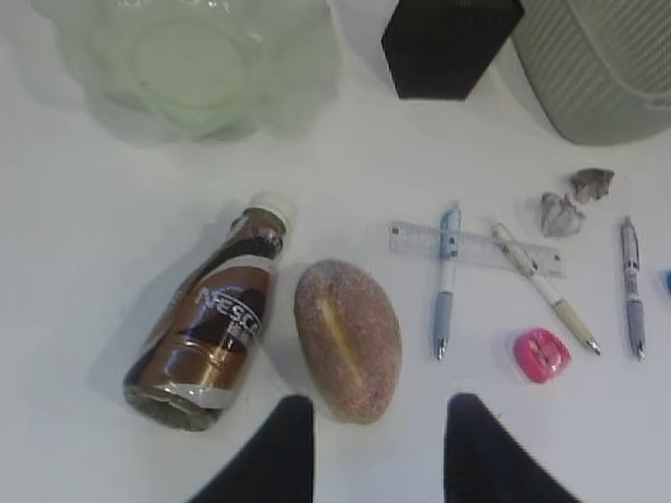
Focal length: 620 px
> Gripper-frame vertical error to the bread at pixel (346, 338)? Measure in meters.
The gripper should go 0.10m down.
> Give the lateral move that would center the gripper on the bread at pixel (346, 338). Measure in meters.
My estimate is 0.02m to the left.
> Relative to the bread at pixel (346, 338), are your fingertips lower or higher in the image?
The fingertips are lower in the image.
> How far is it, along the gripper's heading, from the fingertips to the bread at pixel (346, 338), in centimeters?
I'd say 24cm.
